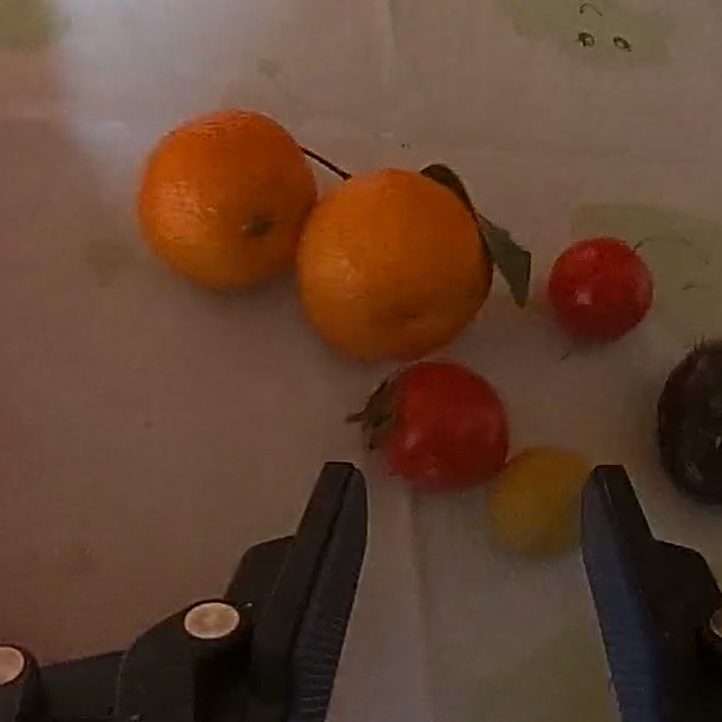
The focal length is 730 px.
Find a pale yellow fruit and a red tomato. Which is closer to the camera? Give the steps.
Pale yellow fruit: pixel (537, 489), depth ≈ 14.0 cm
Red tomato: pixel (596, 281), depth ≈ 16.9 cm
Compare the depths: 14.0 < 16.9
Closer to the camera: pale yellow fruit
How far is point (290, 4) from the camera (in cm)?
21.3
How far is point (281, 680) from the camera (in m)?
0.066
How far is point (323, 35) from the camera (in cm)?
20.9
